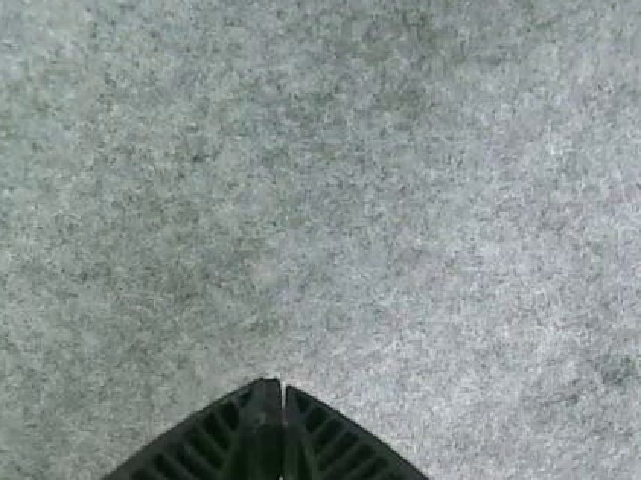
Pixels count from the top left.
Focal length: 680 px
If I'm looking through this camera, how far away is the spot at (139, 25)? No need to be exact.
Maybe 22 cm.
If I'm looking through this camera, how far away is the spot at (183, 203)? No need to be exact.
Maybe 23 cm.
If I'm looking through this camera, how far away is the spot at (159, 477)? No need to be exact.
Maybe 10 cm.
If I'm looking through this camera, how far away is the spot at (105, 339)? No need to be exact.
Maybe 24 cm.
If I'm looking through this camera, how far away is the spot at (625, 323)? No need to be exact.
Maybe 26 cm.
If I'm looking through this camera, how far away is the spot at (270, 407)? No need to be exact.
Maybe 13 cm.
